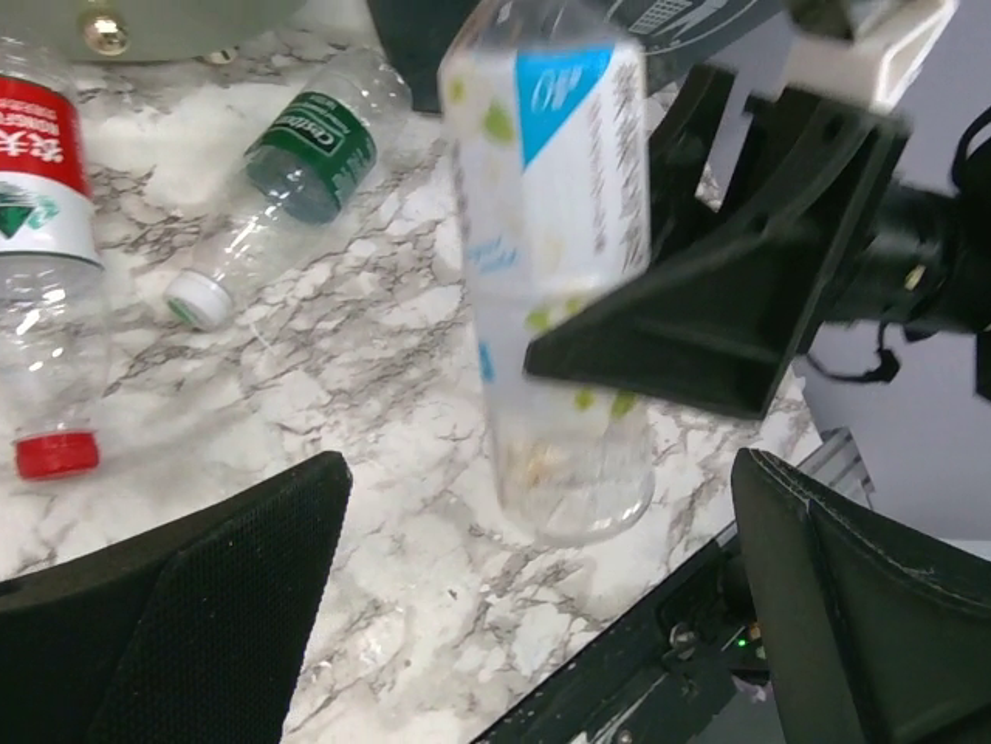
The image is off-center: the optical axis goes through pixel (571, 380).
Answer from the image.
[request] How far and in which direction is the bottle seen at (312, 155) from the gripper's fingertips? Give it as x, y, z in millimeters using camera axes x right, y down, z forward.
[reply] (-153, -157, 262)
